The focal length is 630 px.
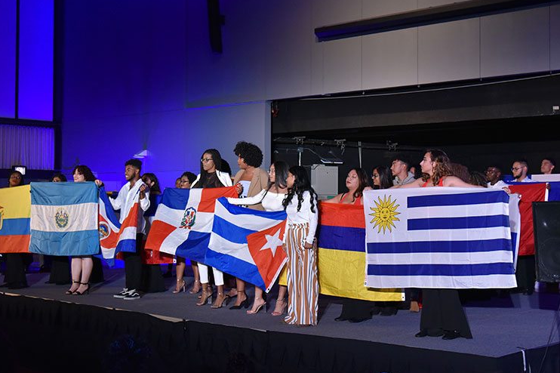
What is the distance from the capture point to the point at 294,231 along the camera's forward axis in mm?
5983

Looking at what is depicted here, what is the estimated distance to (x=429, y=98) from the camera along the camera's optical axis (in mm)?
10337

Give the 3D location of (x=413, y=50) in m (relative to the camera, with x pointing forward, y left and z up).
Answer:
(10.04, -2.12, 2.17)

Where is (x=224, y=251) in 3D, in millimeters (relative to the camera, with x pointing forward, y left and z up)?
(6835, 603, -709)

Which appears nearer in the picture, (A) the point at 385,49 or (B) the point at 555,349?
(B) the point at 555,349

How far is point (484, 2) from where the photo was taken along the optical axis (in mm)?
9176

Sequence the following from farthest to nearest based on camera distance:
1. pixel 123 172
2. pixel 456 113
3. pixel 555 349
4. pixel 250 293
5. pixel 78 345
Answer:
pixel 123 172 > pixel 456 113 > pixel 250 293 > pixel 78 345 > pixel 555 349

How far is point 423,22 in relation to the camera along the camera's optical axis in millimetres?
9919

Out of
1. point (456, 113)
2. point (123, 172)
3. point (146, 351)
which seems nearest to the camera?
point (146, 351)

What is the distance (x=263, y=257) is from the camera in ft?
21.7

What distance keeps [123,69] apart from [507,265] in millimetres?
10670

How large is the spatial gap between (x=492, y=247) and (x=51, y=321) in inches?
181

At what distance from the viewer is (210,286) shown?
741 centimetres

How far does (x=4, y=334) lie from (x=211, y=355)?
2953mm

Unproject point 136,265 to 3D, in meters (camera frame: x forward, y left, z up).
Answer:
(7.87, 1.79, -0.99)

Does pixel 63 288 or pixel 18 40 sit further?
pixel 18 40

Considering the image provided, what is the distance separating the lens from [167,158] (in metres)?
13.1

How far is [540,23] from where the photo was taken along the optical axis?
8919 mm

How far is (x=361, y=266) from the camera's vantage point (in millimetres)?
6272

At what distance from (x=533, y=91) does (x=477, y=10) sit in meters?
1.45

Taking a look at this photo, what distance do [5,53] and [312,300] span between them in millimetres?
11786

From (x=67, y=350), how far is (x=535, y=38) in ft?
24.1

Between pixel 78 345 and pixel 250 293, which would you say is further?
pixel 250 293
